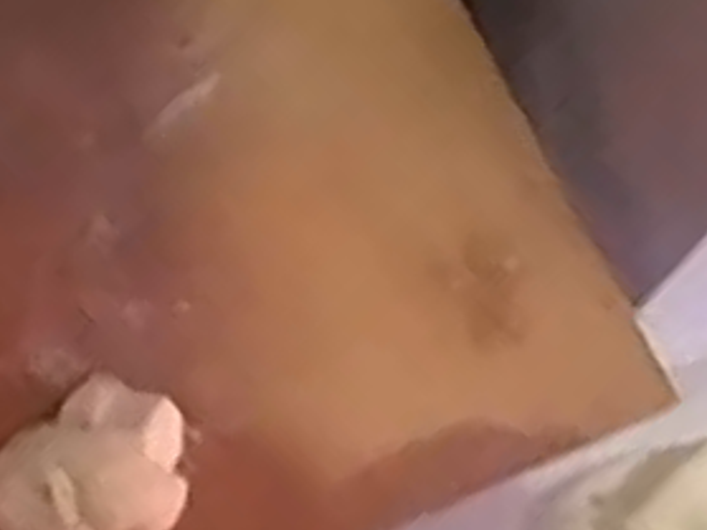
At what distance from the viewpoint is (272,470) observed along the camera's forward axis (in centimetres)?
83.8

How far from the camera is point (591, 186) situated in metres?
1.168

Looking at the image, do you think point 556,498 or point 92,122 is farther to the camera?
point 92,122

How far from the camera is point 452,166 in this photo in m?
0.925

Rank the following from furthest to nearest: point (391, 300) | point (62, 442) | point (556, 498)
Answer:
point (391, 300) → point (62, 442) → point (556, 498)

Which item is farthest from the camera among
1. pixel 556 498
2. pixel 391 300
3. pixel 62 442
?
pixel 391 300

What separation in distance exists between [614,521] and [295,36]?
0.499 m

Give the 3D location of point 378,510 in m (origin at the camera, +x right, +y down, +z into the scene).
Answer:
(0.013, 0.130, 0.833)

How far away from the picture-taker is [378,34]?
95.1 cm

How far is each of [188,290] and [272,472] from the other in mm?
135

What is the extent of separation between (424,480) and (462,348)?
8.7 centimetres

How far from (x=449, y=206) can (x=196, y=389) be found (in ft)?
0.613

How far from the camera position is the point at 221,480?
0.839m

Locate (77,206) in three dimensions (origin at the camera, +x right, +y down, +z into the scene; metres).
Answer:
(-0.165, -0.035, 0.931)

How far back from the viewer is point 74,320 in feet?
2.901

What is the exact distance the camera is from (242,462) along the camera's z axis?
84.0cm

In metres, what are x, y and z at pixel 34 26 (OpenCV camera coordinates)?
(-0.198, -0.148, 0.963)

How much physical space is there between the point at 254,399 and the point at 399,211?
14.7cm

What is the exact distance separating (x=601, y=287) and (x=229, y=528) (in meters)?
0.244

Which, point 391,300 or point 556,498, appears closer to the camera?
point 556,498

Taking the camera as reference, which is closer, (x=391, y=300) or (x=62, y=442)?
(x=62, y=442)

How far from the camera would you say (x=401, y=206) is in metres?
0.924

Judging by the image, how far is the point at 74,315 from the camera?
88.7cm
